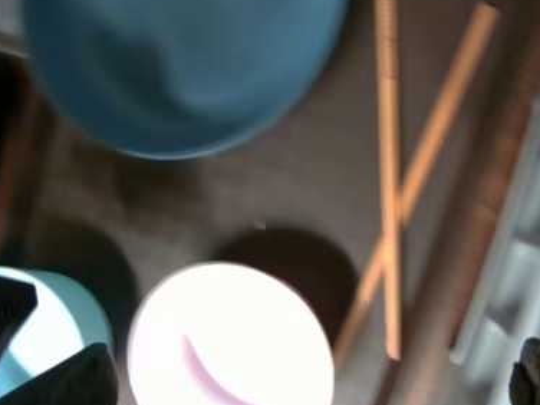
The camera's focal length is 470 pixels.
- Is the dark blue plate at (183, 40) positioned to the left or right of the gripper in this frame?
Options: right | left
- left
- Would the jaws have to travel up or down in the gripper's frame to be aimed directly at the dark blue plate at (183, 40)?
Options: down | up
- up
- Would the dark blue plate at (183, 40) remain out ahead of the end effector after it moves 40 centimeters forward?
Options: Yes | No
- No
